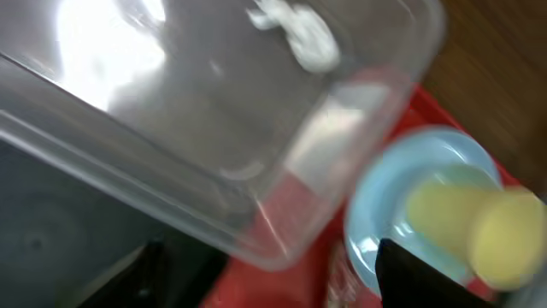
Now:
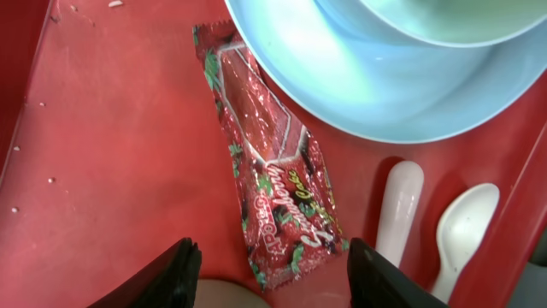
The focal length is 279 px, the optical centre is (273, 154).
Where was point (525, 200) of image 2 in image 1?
out of view
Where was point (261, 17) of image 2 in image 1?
[353, 232]
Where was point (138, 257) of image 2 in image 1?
out of view
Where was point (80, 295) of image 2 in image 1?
out of view
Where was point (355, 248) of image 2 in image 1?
on the gripper
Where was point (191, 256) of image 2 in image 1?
on the gripper
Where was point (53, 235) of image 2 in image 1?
out of view
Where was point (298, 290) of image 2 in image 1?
out of view
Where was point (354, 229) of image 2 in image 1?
out of view
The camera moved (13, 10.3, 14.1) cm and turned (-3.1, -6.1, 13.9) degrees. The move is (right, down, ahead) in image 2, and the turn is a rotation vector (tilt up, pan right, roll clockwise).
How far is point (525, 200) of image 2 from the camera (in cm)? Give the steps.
Same point in image 1: out of view, so can't triangulate
Depth ≈ 17.2 cm
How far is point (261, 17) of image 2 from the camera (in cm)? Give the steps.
Same point in image 1: (353, 232)
Lens distortion: small
With the camera's turn undone = (353, 232) rotated by (3.1, 6.1, -13.9) degrees = (400, 193)
Disparity in y = 193 - 17 = 176 px
Pixels from centre = 193 - 154 = 39 px
Depth = (focal length × move down - pixels from centre × move ahead) / disparity = (279 × 10.3 - 39 × 14.1) / 176 = (2873.7 - 549.9) / 176 = 2323.8 / 176 = 13.2 cm
